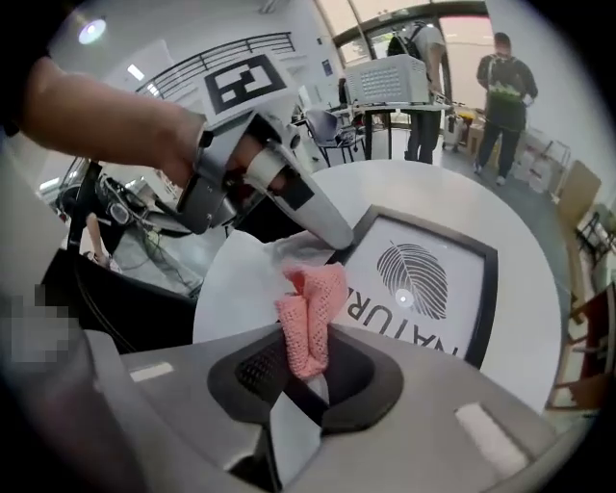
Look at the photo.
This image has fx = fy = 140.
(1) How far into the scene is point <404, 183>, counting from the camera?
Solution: The camera is 19.8 centimetres from point <404, 183>.
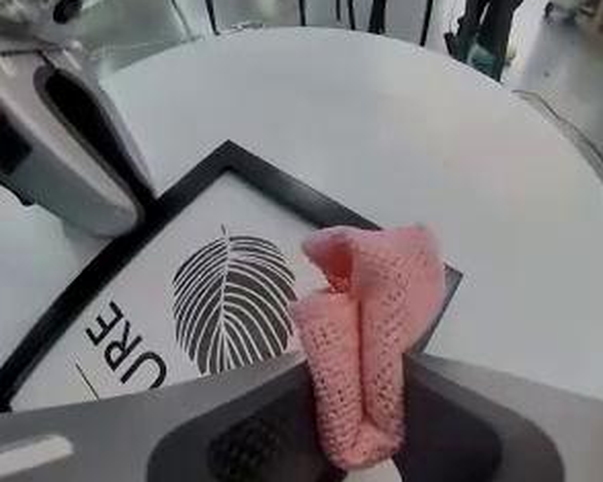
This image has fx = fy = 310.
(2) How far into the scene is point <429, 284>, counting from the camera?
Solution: The camera is 9.6 centimetres from point <429, 284>.
